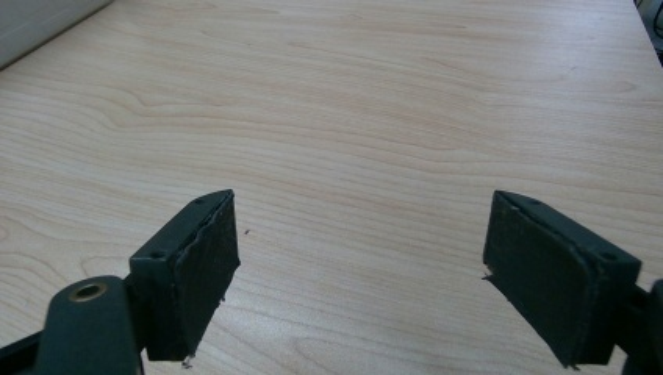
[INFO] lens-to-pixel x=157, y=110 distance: 24.4 centimeters
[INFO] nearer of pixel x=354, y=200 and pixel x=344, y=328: Pixel x=344, y=328
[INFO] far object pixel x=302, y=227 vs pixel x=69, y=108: Pixel x=69, y=108
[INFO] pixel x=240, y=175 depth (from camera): 19.7 centimeters
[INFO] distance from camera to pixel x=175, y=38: 31.3 centimeters
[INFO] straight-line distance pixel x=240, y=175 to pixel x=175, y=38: 19.8 centimeters
